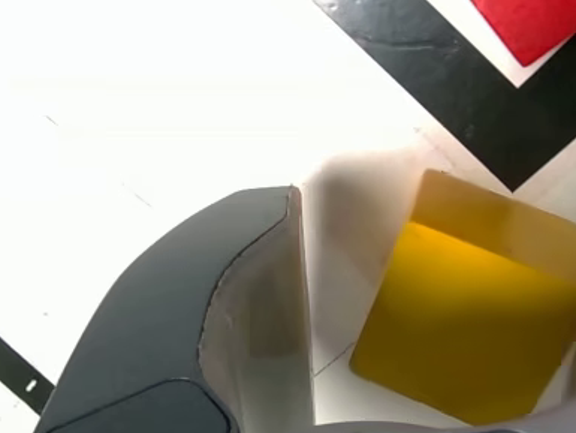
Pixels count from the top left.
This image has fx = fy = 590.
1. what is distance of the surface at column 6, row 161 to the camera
Around 19.3 centimetres.
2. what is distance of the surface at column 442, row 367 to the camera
Around 12.4 centimetres.
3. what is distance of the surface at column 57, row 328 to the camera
Around 21.2 centimetres.
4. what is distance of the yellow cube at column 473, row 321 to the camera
Around 11.8 centimetres.
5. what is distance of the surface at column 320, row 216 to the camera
Around 16.6 centimetres.
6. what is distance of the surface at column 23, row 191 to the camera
Around 19.5 centimetres.
